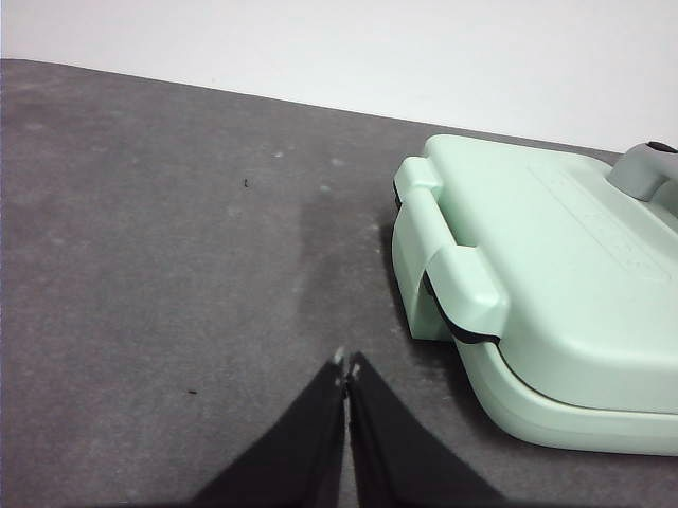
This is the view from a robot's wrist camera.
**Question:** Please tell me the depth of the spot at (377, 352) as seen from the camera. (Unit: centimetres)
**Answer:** about 29.6 cm

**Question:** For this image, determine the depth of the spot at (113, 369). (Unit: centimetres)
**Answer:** about 25.2 cm

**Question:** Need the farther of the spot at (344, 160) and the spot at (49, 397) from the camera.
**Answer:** the spot at (344, 160)

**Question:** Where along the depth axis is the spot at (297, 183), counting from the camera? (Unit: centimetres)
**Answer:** about 47.2 cm

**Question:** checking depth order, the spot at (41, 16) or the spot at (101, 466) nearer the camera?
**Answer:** the spot at (101, 466)

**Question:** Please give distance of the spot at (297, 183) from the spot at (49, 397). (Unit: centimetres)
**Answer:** about 29.3 cm

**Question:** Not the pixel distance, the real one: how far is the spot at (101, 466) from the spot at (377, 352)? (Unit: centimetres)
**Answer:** about 15.6 cm

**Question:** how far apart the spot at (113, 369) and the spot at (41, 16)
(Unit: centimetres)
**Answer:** about 56.9 cm

